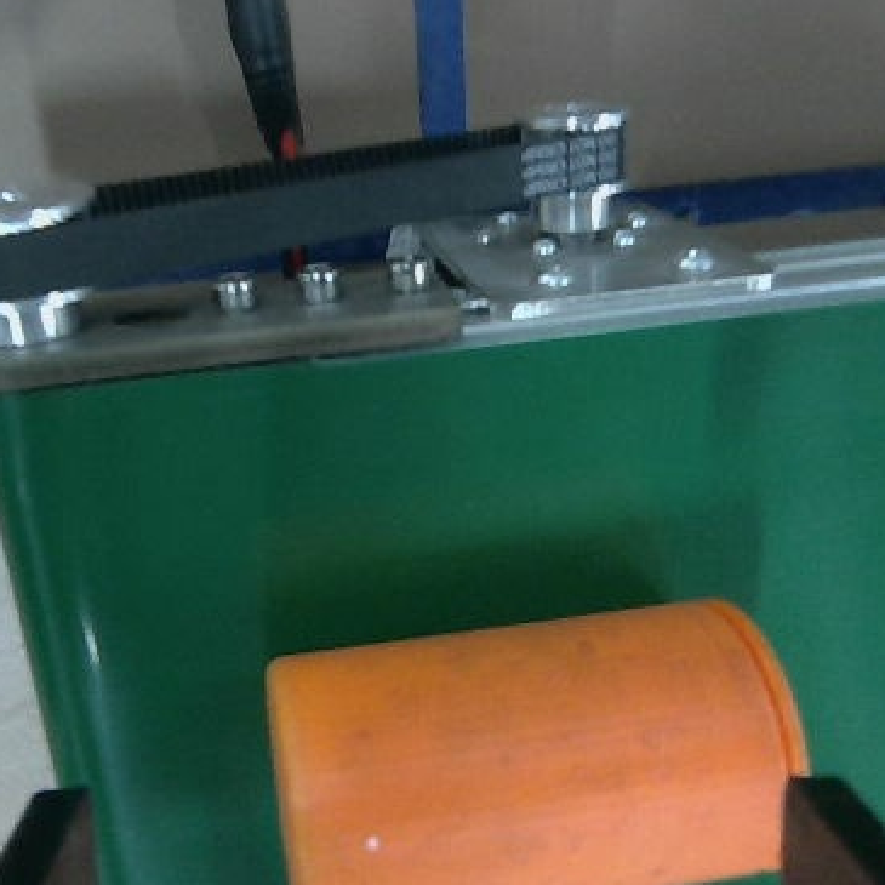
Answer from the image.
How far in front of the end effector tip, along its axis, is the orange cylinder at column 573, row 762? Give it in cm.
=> 1.6
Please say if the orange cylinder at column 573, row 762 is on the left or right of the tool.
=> right
